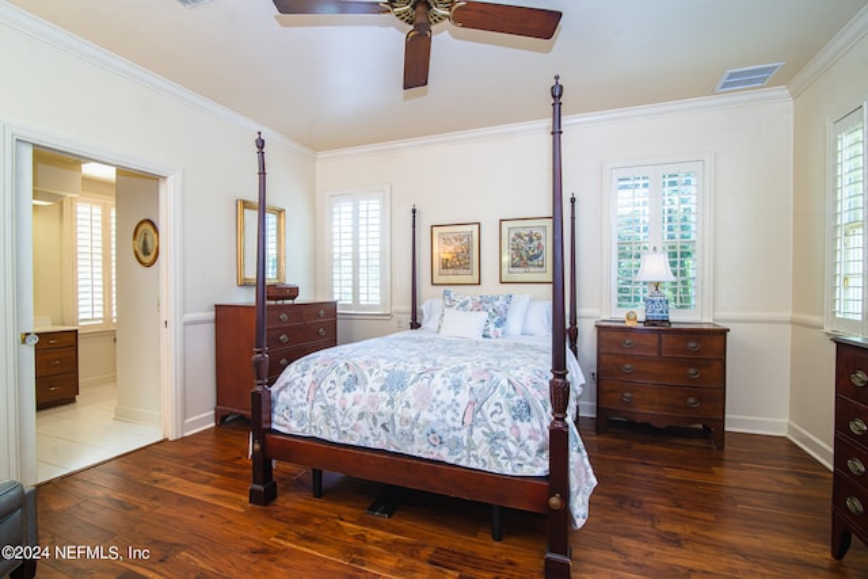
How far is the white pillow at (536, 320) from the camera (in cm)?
364.6
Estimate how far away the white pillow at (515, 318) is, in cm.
364.6
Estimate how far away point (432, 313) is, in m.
4.13
